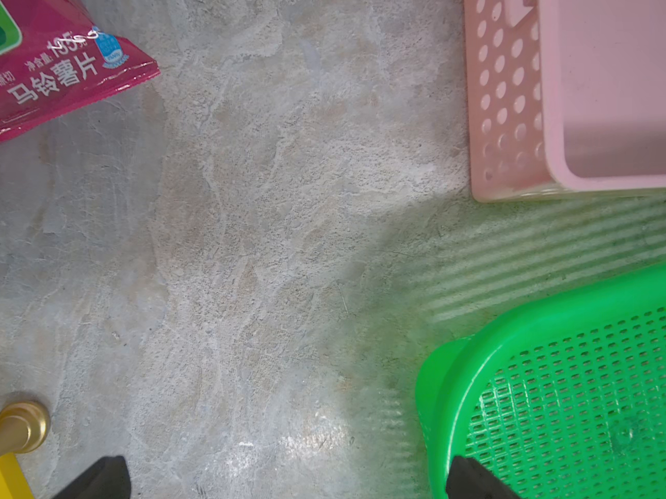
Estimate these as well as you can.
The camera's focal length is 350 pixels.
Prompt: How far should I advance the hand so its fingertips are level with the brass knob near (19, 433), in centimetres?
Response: 7.9 cm

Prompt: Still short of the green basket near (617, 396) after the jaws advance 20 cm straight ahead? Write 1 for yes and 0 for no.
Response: 0

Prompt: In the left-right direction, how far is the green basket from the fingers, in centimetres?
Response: Right 23.4 cm

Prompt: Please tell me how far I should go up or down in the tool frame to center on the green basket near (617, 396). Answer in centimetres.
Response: Down 9.9 cm

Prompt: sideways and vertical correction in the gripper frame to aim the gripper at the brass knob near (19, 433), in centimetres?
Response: Left 16.0 cm, down 8.4 cm

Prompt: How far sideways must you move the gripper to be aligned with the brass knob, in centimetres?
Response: Left 16.0 cm

